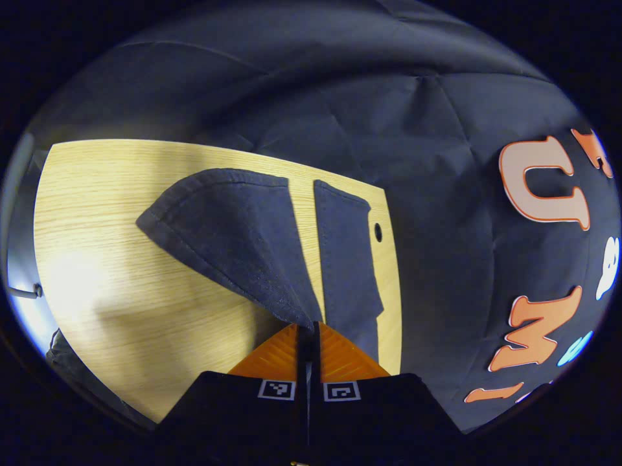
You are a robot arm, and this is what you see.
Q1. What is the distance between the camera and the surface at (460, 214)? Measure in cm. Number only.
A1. 52.6

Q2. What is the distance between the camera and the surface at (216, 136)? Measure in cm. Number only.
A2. 70.6

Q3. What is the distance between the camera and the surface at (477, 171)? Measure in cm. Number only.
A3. 46.1

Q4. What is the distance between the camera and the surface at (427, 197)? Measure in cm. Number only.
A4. 61.0

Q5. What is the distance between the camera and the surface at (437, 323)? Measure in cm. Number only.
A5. 58.1

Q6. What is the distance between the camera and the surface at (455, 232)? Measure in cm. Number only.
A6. 54.4

